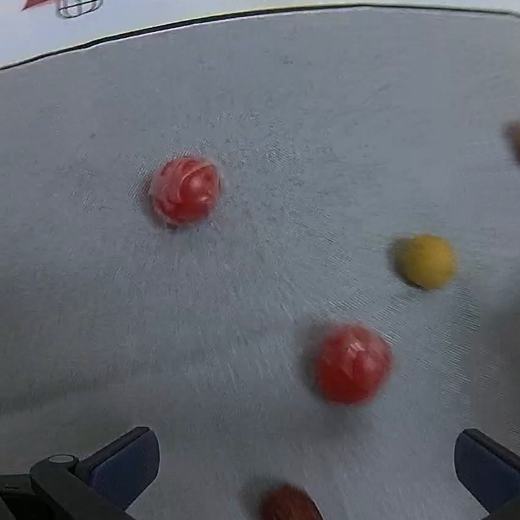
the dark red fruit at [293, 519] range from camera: 16.5 centimeters
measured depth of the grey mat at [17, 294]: 17.6 centimeters
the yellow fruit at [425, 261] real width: 2.8 centimeters
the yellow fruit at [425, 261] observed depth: 20.9 centimeters
